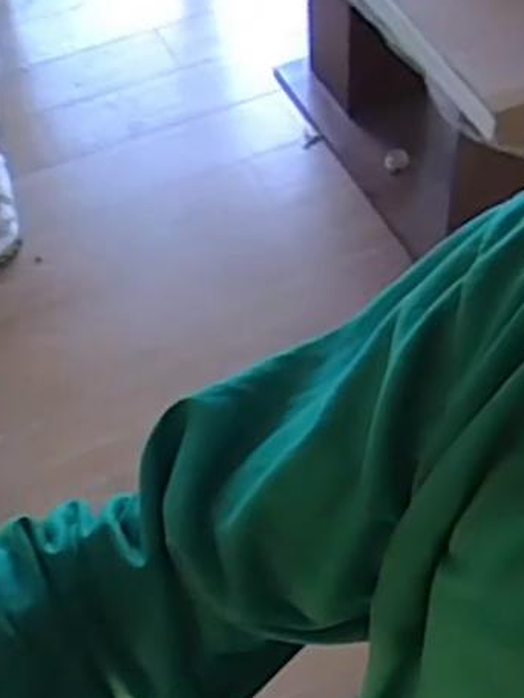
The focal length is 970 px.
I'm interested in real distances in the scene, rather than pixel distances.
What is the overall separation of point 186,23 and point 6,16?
18.43 inches

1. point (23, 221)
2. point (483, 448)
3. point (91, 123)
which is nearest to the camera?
point (483, 448)

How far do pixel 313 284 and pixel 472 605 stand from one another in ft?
6.12

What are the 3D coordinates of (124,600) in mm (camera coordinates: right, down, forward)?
(-54, 99, 380)

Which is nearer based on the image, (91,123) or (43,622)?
(43,622)

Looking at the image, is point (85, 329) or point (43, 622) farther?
point (85, 329)

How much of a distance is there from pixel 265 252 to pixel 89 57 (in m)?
0.88

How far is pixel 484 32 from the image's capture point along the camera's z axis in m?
1.36

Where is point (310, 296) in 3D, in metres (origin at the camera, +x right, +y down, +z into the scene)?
(0.107, -0.113, 2.134)

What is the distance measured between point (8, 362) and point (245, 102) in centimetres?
100.8

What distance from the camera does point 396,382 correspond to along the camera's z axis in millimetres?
306

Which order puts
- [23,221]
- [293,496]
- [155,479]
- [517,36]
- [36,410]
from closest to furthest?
[293,496] < [155,479] < [517,36] < [36,410] < [23,221]

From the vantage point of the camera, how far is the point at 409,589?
0.33 meters

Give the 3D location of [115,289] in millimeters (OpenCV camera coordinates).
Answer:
(-324, -131, 2181)

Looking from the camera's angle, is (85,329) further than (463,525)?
Yes

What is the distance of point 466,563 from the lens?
0.950 feet

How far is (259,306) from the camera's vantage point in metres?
2.14

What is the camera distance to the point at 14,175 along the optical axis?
227.0 cm

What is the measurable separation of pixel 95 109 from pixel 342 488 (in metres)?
2.37

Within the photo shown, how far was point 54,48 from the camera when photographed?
2.80 metres

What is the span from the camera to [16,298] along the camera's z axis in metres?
2.12

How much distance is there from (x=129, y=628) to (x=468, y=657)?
0.479ft

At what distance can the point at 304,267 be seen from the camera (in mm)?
2153
